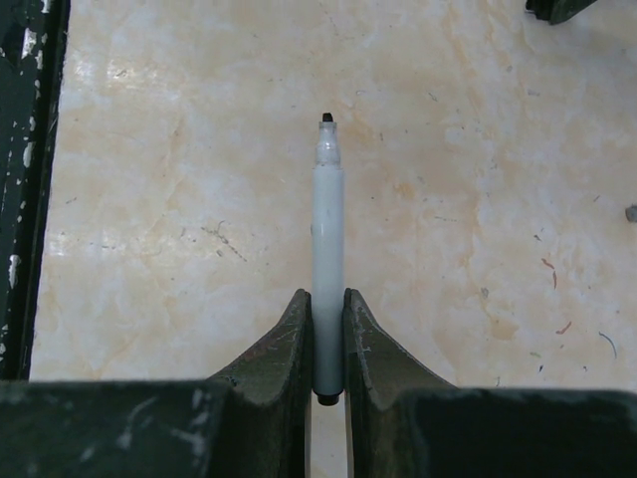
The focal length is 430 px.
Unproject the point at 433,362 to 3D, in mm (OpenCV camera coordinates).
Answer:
(73, 78, 267)

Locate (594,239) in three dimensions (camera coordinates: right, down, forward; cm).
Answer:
(20.1, 0.0, 30.0)

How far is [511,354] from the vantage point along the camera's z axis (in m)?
0.277

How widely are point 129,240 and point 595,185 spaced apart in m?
0.320

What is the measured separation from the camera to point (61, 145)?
250mm

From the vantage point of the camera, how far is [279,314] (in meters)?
0.256

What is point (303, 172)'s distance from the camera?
271 mm

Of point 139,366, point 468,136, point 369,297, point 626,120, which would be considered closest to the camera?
point 139,366

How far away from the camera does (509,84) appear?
1.006 ft

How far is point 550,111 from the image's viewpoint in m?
0.309

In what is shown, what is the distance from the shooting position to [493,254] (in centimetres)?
28.5

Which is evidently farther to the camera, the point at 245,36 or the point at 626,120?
the point at 626,120

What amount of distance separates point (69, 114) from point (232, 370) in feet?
0.759

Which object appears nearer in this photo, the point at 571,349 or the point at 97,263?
the point at 97,263

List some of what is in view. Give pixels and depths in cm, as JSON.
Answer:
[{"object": "tabletop", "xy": [519, 298], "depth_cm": 28.4}, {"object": "white-barrelled pen", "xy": [326, 209], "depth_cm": 11.5}]

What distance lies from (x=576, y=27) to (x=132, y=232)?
14.04 inches

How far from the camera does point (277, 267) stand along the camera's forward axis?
26.0 cm

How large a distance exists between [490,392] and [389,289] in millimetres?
239
